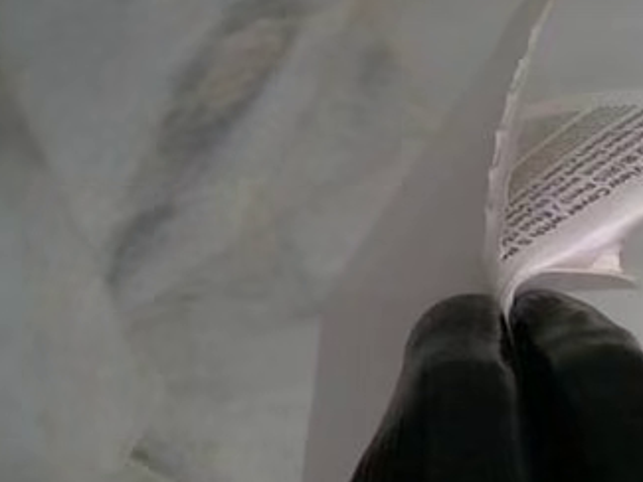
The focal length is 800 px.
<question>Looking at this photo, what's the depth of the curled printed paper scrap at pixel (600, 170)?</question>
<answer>12.1 cm</answer>
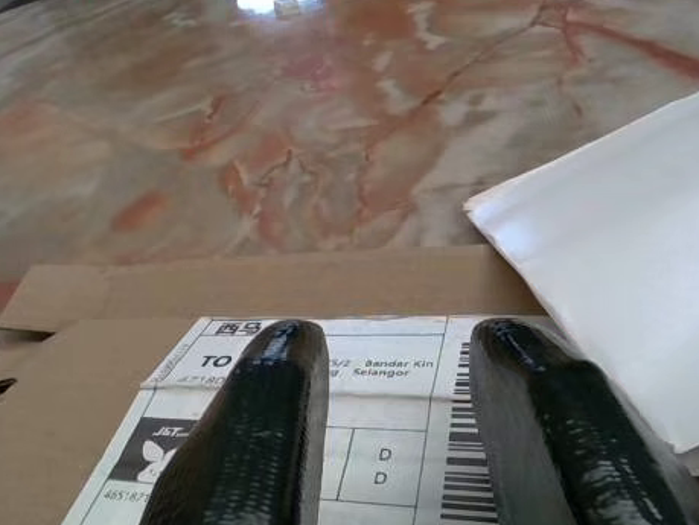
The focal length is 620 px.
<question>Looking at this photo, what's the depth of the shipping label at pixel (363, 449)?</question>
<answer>12.5 cm</answer>
